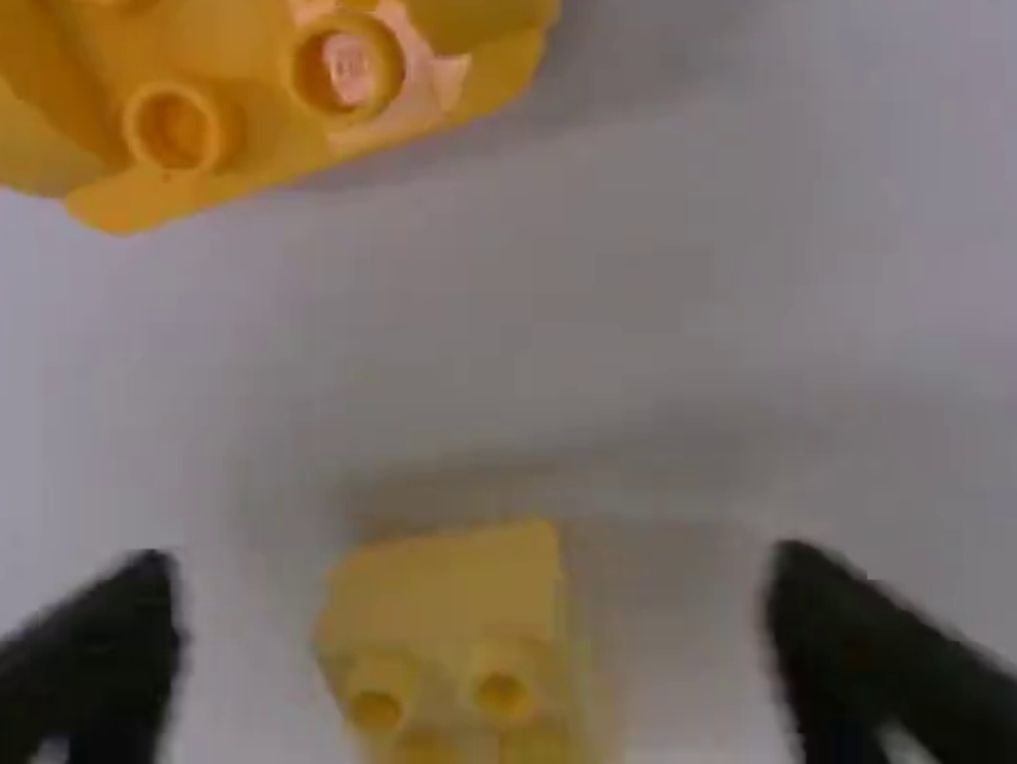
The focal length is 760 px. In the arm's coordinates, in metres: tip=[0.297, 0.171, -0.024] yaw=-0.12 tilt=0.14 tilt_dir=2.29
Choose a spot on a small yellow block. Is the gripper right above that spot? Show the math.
Small yellow block: pixel (448, 638)
Going straight down, the gripper lands at: (476, 588)
Gap right in the image ≈ -0.003 m
Gap up in the image ≈ -0.003 m
Image right, in the arm's axes = (cos(yaw), sin(yaw)) = (cos(-0.12), sin(-0.12)) = (0.993, -0.120)
Image up, in the arm's axes = (-sin(yaw), cos(yaw)) = (0.120, 0.993)
Move = gap right * image right + gap up * image up = -0.003 * (0.993, -0.120) + (-0.003) * (0.120, 0.993) = (-0.003, -0.003) m
Goal = tip + move = (0.297, 0.171) + (-0.003, -0.003) = (0.294, 0.168) m
Length of the move = sqrt((-0.003)^2 + (-0.003)^2) = 0.004 m
Lined up (within 0.02 m)? 0.004 < 0.02, so yes
